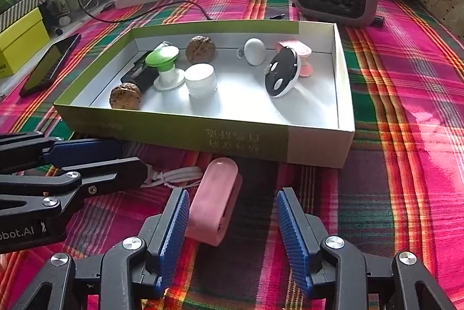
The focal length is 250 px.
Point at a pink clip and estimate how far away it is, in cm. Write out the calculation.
Location: (214, 205)
Edge pixels: (200, 242), (227, 157)
Span in pixels = √((227 - 200)² + (242 - 157)²) = 89 px
Actual span ≈ 4.8 cm
Depth = focal length × actual span / span in pixels = 250 × 4.8 / 89 = 13.5 cm
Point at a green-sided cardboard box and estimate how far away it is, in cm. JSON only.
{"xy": [191, 135], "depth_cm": 16.3}
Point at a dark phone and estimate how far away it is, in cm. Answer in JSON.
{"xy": [49, 64], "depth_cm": 32.4}
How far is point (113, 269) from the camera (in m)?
0.063
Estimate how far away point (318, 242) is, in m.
0.078
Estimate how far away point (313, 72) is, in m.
0.222
